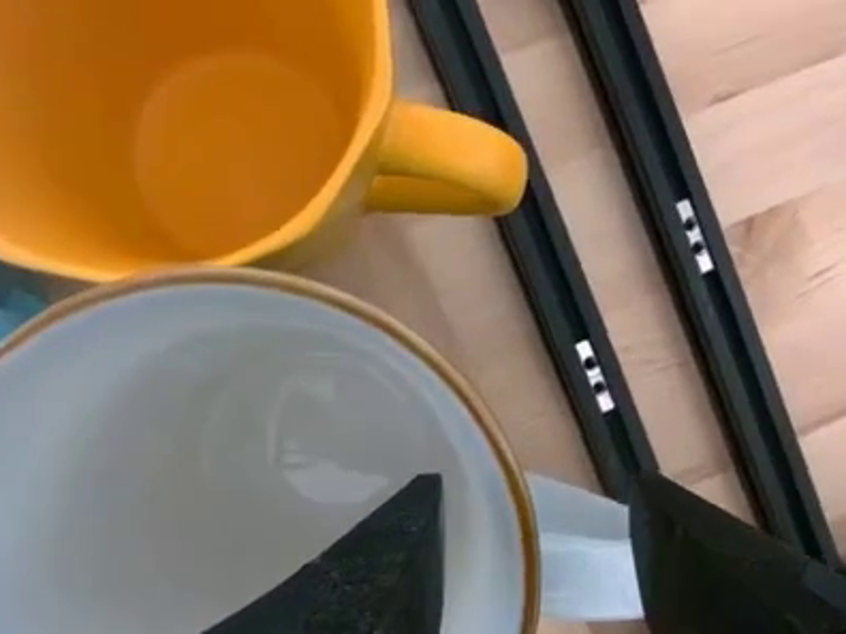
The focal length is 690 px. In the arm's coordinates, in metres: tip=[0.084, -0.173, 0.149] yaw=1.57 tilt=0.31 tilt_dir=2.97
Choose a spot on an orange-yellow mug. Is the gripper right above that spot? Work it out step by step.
Orange-yellow mug: at (135, 131)
Going straight down, the gripper lands at: (487, 409)
Error right in the image: about -0.103 m
Error up in the image: about 0.085 m
Image right, in the arm's axes = (cos(yaw), sin(yaw)) = (cos(1.57), sin(1.57)) = (0.001, 1.000)
Image up, in the arm's axes = (-sin(yaw), cos(yaw)) = (-1.000, 0.001)
Move = error right * image right + error up * image up = -0.103 * (0.001, 1.000) + 0.085 * (-1.000, 0.001) = (-0.085, -0.103) m
New position = tip + move = (0.084, -0.173) + (-0.085, -0.103) = (-0.001, -0.276) m
Distance to move = sqrt((-0.085)^2 + (-0.103)^2) = 0.134 m
Lined up (within 0.02 m)? 0.134 >= 0.02, so no
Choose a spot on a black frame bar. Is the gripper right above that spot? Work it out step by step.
Black frame bar: at (609, 33)
Going straight down, the gripper lands at: (487, 409)
Error right in the image: about 0.043 m
Error up in the image: about 0.139 m
Image right, in the arm's axes = (cos(yaw), sin(yaw)) = (cos(1.57), sin(1.57)) = (0.001, 1.000)
Image up, in the arm's axes = (-sin(yaw), cos(yaw)) = (-1.000, 0.001)
Move = error right * image right + error up * image up = 0.043 * (0.001, 1.000) + 0.139 * (-1.000, 0.001) = (-0.139, 0.043) m
New position = tip + move = (0.084, -0.173) + (-0.139, 0.043) = (-0.055, -0.130) m
Distance to move = sqrt((-0.139)^2 + 0.043^2) = 0.145 m
Lined up (within 0.02 m)? 0.145 >= 0.02, so no
